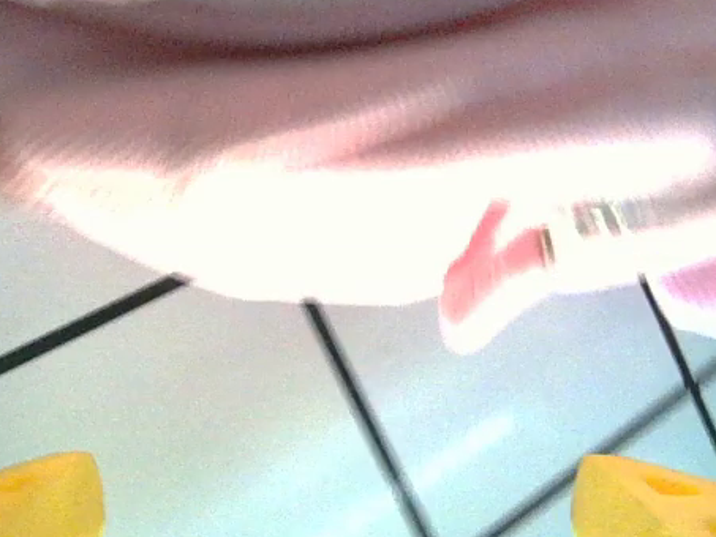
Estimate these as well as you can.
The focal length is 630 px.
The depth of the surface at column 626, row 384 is 192 mm.
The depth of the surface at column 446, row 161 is 64 mm.
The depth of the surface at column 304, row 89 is 64 mm.
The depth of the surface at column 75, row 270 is 139 mm.
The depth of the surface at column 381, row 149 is 64 mm.
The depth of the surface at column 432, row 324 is 171 mm.
